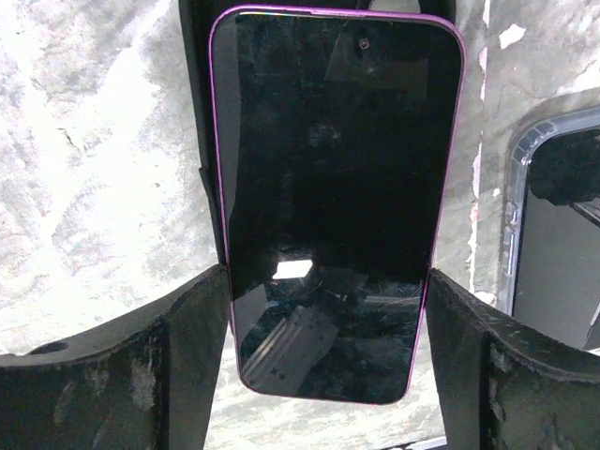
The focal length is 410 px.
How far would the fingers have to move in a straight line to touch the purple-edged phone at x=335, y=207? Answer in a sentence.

Distance from the claw tips to the purple-edged phone at x=335, y=207 is estimated at 3.1 cm.

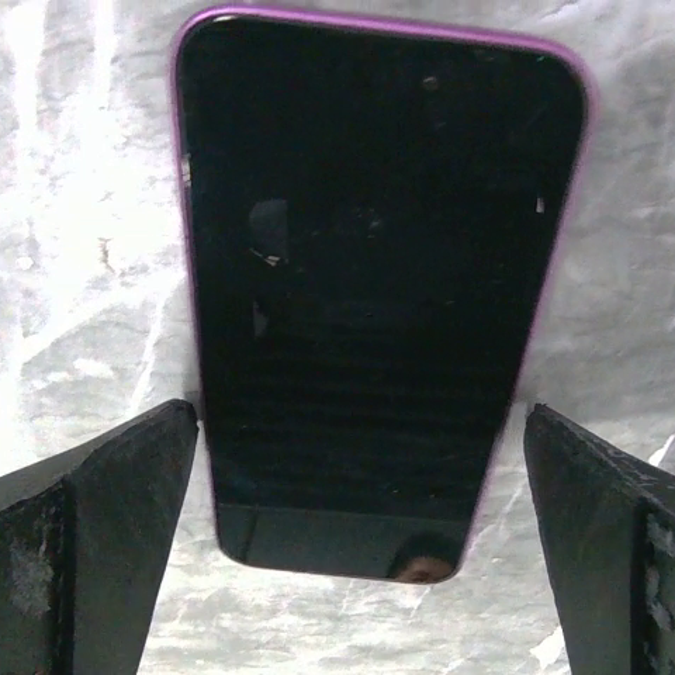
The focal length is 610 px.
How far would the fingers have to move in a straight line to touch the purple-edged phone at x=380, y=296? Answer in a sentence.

Distance from the claw tips to the purple-edged phone at x=380, y=296 is estimated at 3.4 cm.

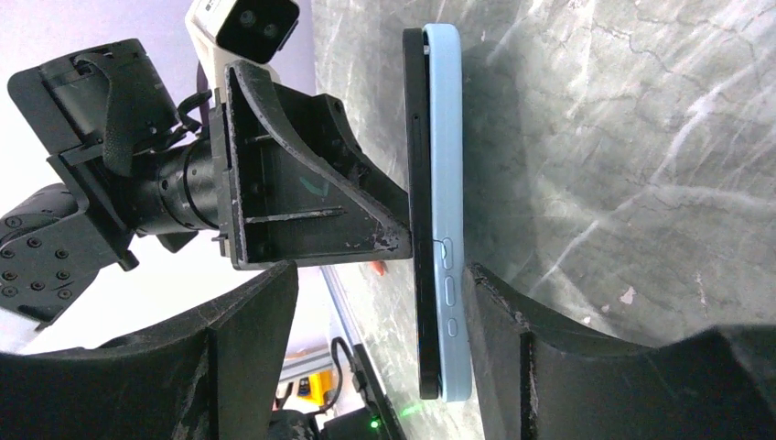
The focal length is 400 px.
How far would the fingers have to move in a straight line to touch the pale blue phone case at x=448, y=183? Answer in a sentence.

Distance from the claw tips to the pale blue phone case at x=448, y=183 is estimated at 4.0 cm.

